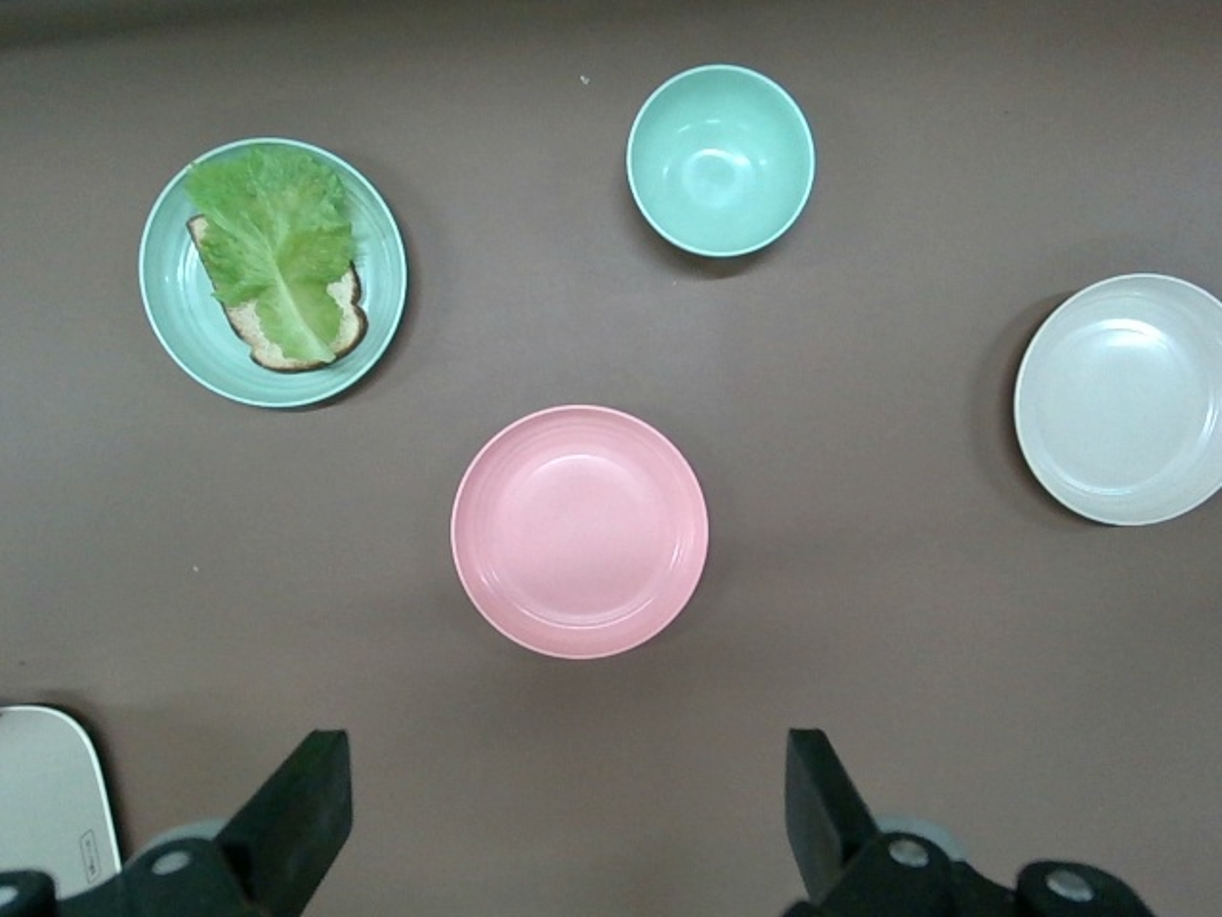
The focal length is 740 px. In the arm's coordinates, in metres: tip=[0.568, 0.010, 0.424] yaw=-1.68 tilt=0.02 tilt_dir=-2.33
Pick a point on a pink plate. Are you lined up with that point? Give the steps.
Pink plate: pixel (579, 532)
Spot straight below the gripper: (597, 494)
Error right in the picture ≈ -0.015 m
Error up in the picture ≈ -0.030 m
Picture right, in the arm's axes = (cos(yaw), sin(yaw)) = (cos(-1.68), sin(-1.68)) = (-0.109, -0.994)
Picture up, in the arm's axes = (-sin(yaw), cos(yaw)) = (0.994, -0.109)
Move = error right * picture right + error up * picture up = -0.015 * (-0.109, -0.994) + (-0.030) * (0.994, -0.109) = (-0.028, 0.018) m
Goal = tip + move = (0.568, 0.010) + (-0.028, 0.018) = (0.540, 0.028) m
Length of the move = sqrt((-0.028)^2 + 0.018^2) = 0.033 m
Lined up (within 0.02 m)? 0.033 >= 0.02, so no
